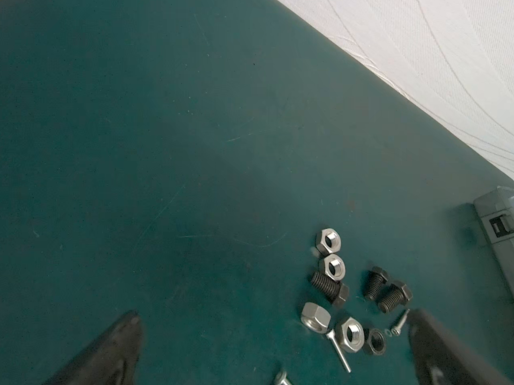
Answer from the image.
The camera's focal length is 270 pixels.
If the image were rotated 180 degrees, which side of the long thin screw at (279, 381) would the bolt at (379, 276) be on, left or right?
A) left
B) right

A) left

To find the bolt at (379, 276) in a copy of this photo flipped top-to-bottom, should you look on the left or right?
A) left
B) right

B) right

